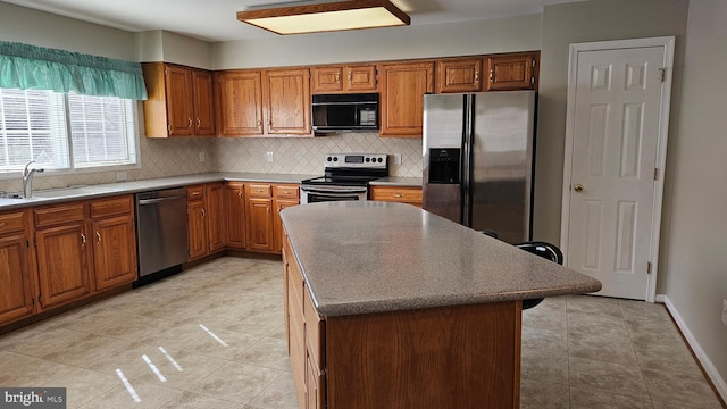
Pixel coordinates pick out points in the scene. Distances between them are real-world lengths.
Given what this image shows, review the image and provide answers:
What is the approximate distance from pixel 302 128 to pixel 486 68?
6.58 ft

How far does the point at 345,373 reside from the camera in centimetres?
146

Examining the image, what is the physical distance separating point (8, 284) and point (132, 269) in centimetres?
105

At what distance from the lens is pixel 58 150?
13.9 feet

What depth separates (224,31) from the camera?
192 inches

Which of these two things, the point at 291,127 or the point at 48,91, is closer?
the point at 48,91

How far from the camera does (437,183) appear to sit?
4.22 metres

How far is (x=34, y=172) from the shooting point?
3.65 metres

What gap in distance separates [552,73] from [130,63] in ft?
12.8

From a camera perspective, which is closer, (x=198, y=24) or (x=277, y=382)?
(x=277, y=382)

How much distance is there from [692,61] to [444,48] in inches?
78.8

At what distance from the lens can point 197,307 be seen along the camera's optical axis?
12.7 ft

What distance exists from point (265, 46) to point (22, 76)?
2.32 m

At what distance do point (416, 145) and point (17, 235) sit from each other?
3533 millimetres

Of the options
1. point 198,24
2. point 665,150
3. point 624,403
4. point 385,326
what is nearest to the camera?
point 385,326

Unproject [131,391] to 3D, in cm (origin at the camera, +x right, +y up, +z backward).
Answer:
(-125, -100, -260)

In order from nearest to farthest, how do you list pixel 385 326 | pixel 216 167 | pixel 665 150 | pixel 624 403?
pixel 385 326 < pixel 624 403 < pixel 665 150 < pixel 216 167

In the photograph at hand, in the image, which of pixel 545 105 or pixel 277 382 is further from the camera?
pixel 545 105

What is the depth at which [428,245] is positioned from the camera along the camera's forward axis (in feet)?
6.82

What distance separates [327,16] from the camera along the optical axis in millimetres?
3598

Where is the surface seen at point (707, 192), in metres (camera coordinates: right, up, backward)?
(2.04, 0.07, -2.88)

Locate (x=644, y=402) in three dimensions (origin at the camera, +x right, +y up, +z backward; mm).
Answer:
(1441, -1016, -2484)

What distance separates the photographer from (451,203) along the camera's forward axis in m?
4.17
